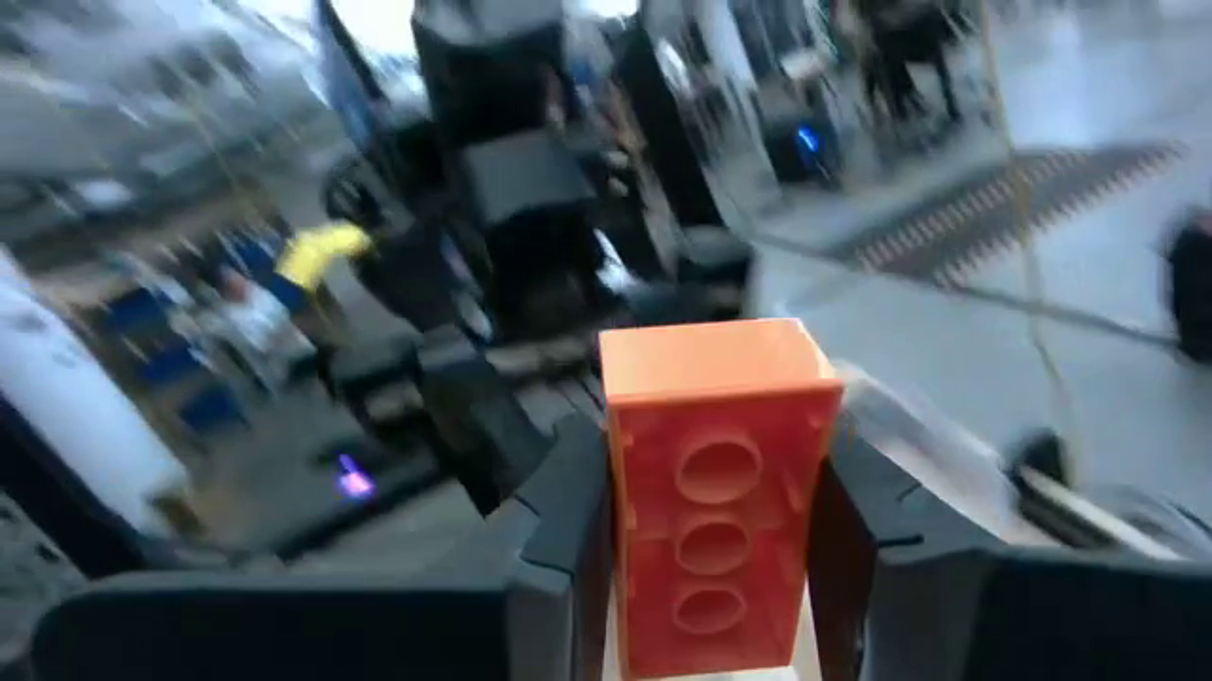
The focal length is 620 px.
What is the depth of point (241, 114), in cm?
455.6
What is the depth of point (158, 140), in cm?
442.1
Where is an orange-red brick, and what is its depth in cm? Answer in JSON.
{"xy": [718, 490], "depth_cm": 8.7}
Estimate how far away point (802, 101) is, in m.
4.897
